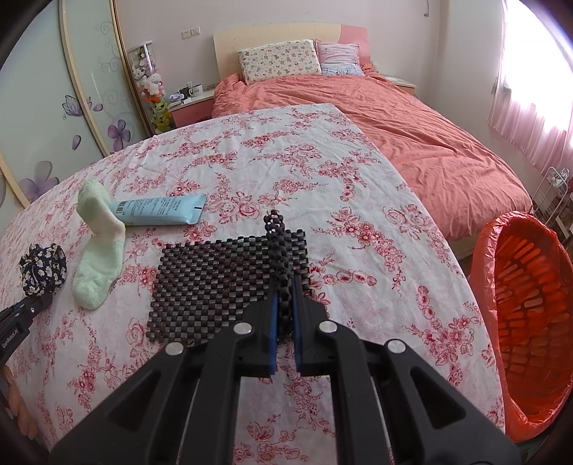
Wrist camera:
Of pixel (266, 83) and pixel (178, 250), the more distant from the viewpoint is pixel (266, 83).
Of pixel (176, 313) and pixel (269, 383), the more distant from the viewpoint is pixel (176, 313).
Of pixel (379, 91) and pixel (354, 203), the more distant from the viewpoint is pixel (379, 91).
Measured from the camera, pixel (137, 92) is one hundred fifty-one centimetres away.
A string stretched from pixel (137, 92) to pixel (379, 91) would measure two hundred twenty-two centimetres.
